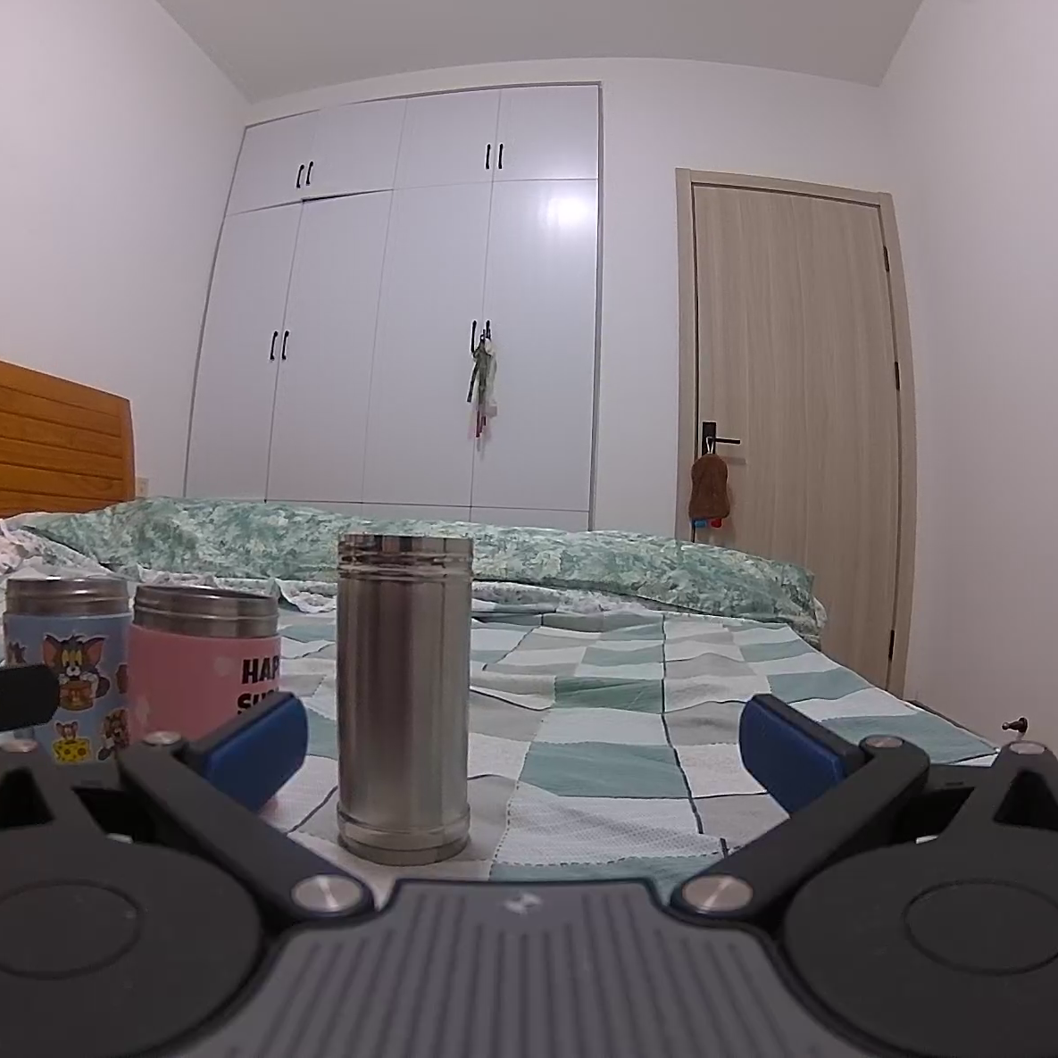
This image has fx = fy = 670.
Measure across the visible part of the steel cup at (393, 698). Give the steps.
Actual size ≈ 5.8 cm
Opposite edges: (336, 698), (468, 700)
Size in the image = √((468 - 336)² + (700 - 698)²) = 132 px
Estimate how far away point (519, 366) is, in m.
2.377
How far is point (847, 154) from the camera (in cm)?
219.2
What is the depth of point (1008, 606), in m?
1.550
